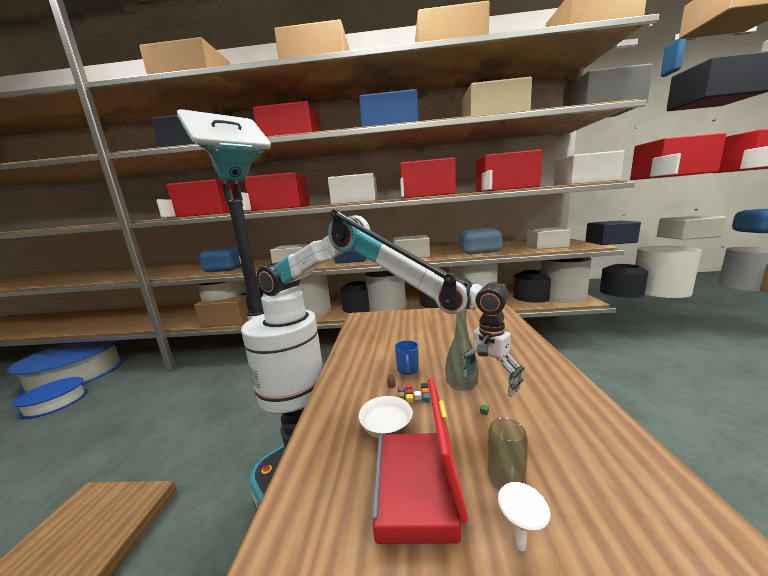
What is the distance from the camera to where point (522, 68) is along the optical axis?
251.8cm

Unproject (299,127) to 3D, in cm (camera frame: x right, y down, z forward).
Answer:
(-67.3, -127.8, 229.1)

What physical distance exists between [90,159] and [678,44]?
16.688 feet

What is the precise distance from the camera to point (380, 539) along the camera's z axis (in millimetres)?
524

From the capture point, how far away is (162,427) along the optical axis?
2.047 meters

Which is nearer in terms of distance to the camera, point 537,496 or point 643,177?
point 537,496

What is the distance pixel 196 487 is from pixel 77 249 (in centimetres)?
362.4

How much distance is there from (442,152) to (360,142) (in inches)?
36.55

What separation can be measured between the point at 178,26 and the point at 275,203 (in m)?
3.825

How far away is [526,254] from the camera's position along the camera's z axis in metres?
2.411

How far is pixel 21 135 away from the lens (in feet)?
10.289

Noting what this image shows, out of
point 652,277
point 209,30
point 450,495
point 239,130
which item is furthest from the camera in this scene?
point 209,30

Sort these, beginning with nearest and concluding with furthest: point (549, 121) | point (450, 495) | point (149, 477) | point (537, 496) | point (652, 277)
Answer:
1. point (537, 496)
2. point (450, 495)
3. point (149, 477)
4. point (549, 121)
5. point (652, 277)

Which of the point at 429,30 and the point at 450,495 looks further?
the point at 429,30

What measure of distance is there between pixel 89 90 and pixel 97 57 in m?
3.239

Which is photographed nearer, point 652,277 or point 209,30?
point 652,277

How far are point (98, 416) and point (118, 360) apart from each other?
1.092 metres

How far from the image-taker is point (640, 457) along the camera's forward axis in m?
0.660

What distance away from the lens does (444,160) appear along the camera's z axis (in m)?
2.281

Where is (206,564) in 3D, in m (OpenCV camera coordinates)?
(-0.744, 1.158, 1.206)

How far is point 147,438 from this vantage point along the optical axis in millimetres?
1952

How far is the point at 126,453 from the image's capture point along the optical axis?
1837 millimetres

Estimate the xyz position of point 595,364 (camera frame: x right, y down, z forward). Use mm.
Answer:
(1740, 629, 2369)
